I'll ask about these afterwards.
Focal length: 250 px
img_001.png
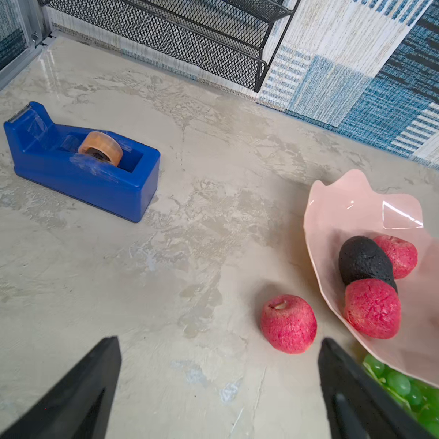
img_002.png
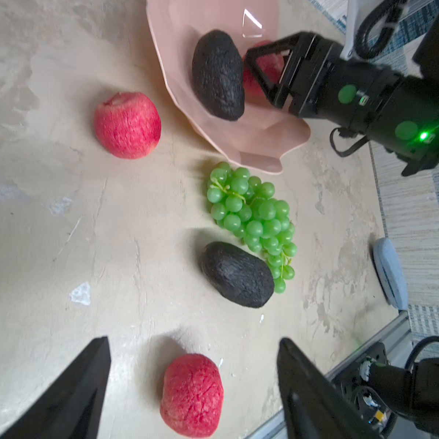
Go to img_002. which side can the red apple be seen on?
left

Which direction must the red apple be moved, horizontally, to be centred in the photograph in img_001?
left

